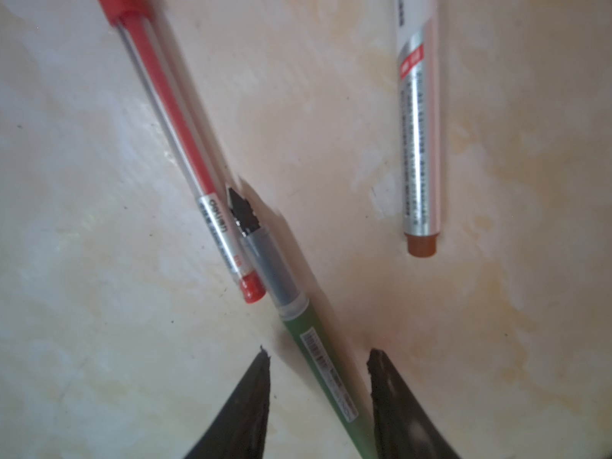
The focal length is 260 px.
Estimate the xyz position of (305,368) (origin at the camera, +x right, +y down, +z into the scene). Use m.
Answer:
(0.000, 0.054, 0.110)

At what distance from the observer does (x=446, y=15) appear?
0.214ft

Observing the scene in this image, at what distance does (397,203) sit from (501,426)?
0.107m

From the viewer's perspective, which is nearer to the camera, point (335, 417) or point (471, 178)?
point (471, 178)

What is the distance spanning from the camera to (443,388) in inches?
4.17

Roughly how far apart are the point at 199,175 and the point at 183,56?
33 mm

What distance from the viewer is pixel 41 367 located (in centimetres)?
12.3

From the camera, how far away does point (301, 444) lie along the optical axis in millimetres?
125

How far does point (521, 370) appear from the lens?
99 millimetres

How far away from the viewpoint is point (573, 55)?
0.064 m

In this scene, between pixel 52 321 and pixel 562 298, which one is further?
pixel 52 321

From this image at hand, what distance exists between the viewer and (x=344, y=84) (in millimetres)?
73

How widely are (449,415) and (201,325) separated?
0.365ft

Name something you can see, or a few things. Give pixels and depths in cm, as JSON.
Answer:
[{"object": "red pen", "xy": [183, 131], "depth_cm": 7.8}, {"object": "white-and-brown pen", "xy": [419, 159], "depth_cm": 7.0}, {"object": "green pen", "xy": [340, 392], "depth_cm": 10.2}]

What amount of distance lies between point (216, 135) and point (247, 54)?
0.024 m

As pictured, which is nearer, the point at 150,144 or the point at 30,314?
the point at 150,144

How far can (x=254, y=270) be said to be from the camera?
9.1cm

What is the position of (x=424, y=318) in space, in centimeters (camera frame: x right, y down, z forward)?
(4.5, 3.2, 9.6)
